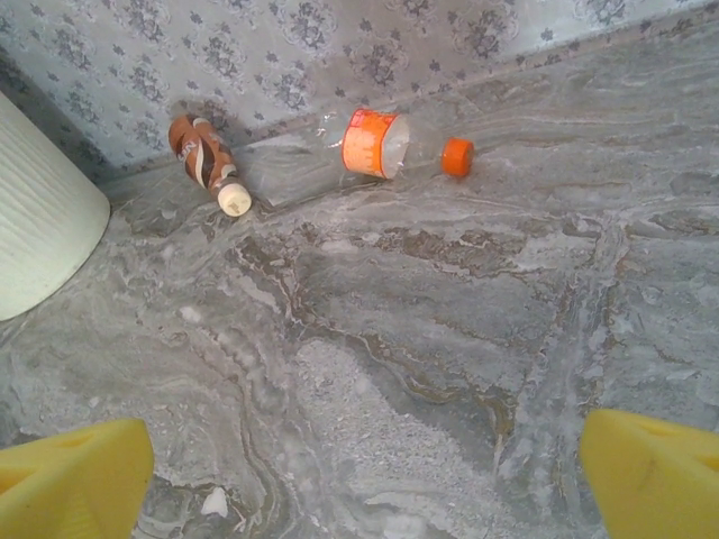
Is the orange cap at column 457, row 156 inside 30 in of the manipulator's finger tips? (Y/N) Y
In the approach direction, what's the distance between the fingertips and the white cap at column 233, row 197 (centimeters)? 37.5 cm
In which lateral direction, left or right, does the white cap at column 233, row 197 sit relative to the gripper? left
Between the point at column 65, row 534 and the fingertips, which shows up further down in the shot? the point at column 65, row 534
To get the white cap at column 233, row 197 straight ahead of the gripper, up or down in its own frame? down
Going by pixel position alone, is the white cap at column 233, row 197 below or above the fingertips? above
